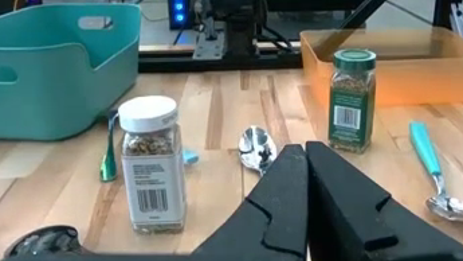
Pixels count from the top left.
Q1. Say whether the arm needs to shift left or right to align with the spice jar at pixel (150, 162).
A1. left

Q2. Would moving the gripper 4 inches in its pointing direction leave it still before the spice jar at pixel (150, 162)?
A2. yes

